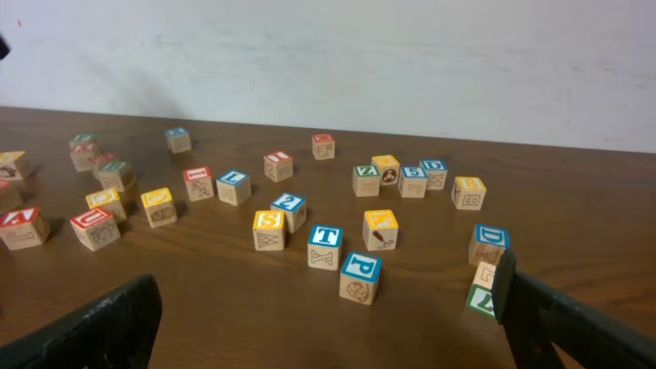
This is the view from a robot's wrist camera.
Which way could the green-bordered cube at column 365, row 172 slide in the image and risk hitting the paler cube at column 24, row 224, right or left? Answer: left
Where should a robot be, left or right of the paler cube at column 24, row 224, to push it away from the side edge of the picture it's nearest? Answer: left
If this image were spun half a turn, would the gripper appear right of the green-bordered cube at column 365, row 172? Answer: yes
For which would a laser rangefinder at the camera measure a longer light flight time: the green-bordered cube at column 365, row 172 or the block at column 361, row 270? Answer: the green-bordered cube
